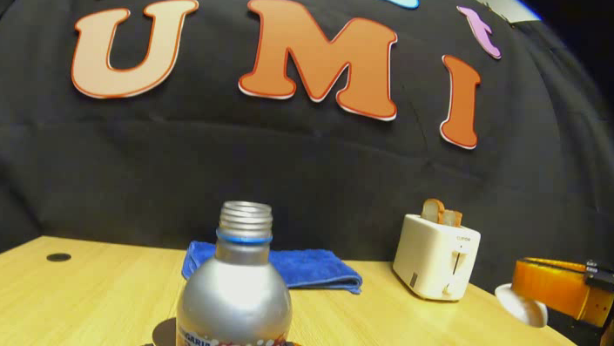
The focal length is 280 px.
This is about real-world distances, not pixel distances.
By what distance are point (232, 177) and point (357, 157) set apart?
11.01 inches

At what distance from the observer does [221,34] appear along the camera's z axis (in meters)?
0.496

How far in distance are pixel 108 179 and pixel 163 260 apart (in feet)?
0.725

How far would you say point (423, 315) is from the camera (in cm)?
39.3

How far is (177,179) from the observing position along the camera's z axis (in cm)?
49.7

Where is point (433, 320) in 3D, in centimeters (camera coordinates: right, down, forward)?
(23.5, 24.7, 37.4)

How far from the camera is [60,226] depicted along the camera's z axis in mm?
421

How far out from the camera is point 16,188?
374 millimetres

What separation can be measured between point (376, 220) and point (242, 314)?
60.1 centimetres

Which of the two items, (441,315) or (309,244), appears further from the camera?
(309,244)

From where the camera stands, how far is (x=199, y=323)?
0.096m

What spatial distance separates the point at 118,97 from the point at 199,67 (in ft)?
0.570

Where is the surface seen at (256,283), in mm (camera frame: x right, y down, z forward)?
(-21, 55, 112)

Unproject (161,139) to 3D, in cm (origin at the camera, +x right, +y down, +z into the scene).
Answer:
(-26.8, -8.3, 47.9)

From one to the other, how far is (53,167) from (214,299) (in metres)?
0.581

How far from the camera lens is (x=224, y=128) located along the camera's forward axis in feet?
1.689

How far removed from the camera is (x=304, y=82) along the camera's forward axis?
55.4 cm

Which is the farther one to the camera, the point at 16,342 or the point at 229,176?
the point at 229,176

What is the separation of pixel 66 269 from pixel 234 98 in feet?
1.568

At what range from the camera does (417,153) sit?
66.4 centimetres

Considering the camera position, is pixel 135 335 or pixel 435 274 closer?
pixel 135 335
